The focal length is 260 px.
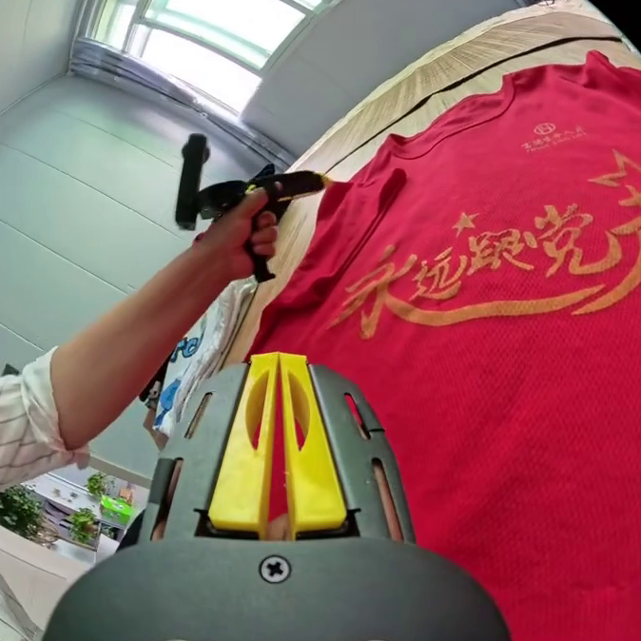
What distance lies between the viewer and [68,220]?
3.943 feet

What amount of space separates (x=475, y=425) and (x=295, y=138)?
253.7cm

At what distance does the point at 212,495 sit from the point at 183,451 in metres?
0.017

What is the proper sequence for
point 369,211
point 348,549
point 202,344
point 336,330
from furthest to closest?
point 202,344 → point 369,211 → point 336,330 → point 348,549

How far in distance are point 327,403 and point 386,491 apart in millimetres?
36

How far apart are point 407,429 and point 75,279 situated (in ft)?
6.226

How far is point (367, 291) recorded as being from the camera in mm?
245

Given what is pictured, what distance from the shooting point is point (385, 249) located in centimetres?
26.1

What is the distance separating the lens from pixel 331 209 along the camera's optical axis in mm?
434

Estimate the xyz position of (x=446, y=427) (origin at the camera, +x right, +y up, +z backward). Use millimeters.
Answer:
(66, -51, -121)

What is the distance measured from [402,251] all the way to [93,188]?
2171 mm

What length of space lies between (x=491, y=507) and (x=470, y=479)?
0.65 inches

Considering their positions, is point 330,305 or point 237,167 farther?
point 237,167

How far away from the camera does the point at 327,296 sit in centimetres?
29.8

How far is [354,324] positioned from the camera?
0.759 ft

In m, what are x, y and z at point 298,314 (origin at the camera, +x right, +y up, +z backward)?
(-0.027, 0.008, -0.324)

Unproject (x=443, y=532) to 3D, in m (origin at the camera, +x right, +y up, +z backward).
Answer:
(0.060, -0.090, -0.088)

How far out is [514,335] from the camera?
0.119m

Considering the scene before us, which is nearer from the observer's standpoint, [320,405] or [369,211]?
[320,405]

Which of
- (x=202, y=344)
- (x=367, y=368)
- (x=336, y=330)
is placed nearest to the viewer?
(x=367, y=368)

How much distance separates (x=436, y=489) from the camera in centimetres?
10.4

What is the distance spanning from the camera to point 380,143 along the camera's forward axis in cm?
48.4

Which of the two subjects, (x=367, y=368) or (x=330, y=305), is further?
(x=330, y=305)
